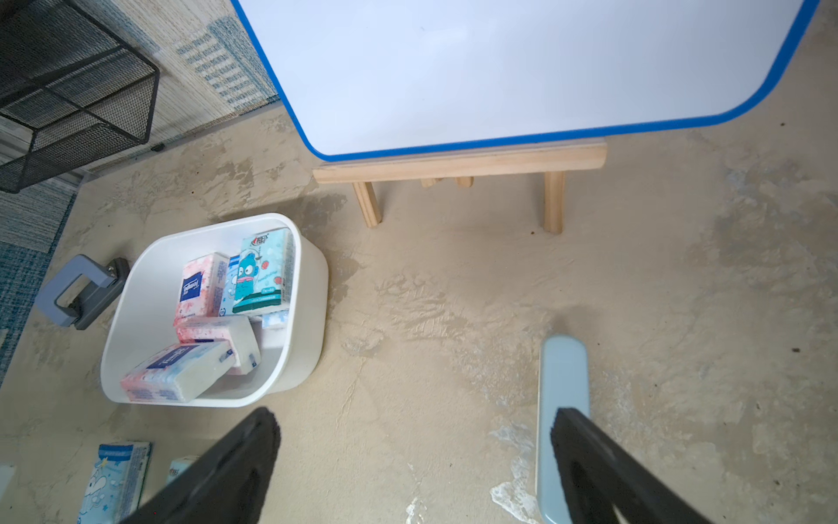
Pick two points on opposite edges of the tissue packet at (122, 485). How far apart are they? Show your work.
Physical size ≈ 5.4 cm
Opposite edges: (90, 477), (141, 490)
Size in the image = √((141 − 90)² + (490 − 477)²) = 53 px
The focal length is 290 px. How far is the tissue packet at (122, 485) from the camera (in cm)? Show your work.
Distance from the camera = focal length × physical size ÷ size in the image = 290 × 5.4 ÷ 53 = 29.5 cm
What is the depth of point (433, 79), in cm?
19.2
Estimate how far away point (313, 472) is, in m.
0.27
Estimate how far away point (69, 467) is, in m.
0.37
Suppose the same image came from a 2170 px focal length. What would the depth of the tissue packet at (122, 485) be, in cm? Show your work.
Distance from the camera = focal length × physical size ÷ size in the image = 2170 × 5.4 ÷ 53 = 221.1 cm
